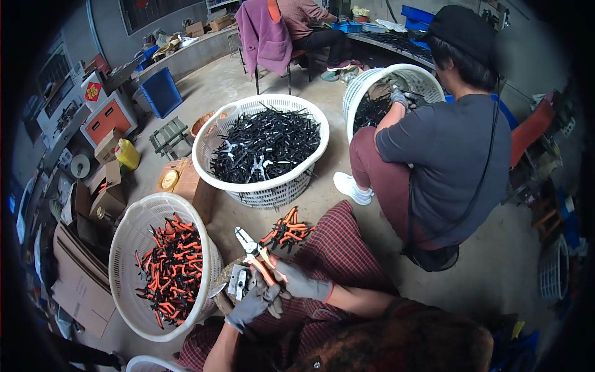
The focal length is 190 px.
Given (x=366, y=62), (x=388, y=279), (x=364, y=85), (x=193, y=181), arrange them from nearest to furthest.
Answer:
(x=388, y=279) → (x=364, y=85) → (x=193, y=181) → (x=366, y=62)

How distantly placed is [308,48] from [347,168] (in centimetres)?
111.6

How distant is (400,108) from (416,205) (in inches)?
13.73

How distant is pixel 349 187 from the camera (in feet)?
3.276

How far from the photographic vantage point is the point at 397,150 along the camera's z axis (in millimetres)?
441

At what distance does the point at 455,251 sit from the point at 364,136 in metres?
0.585

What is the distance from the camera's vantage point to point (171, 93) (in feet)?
5.118

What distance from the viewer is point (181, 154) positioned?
4.135 feet

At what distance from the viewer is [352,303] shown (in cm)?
34.5

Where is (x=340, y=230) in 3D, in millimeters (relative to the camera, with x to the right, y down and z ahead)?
(98, 98, 495)

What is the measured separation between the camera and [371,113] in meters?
1.056

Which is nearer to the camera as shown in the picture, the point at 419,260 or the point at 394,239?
the point at 419,260

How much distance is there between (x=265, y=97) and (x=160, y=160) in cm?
105.6

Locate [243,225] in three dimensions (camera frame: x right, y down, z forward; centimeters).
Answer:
(-31.5, 16.9, 96.1)

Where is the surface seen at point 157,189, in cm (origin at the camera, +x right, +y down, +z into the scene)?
(-80.0, -2.4, 82.8)

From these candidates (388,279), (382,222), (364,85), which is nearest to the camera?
(388,279)

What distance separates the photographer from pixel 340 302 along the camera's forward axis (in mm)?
351

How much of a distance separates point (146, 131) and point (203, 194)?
1.573 metres

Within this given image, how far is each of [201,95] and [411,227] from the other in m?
2.329

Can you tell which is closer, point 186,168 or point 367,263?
point 367,263

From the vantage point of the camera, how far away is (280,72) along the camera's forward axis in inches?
50.83

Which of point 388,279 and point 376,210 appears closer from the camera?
point 388,279

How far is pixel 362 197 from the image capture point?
0.959 metres
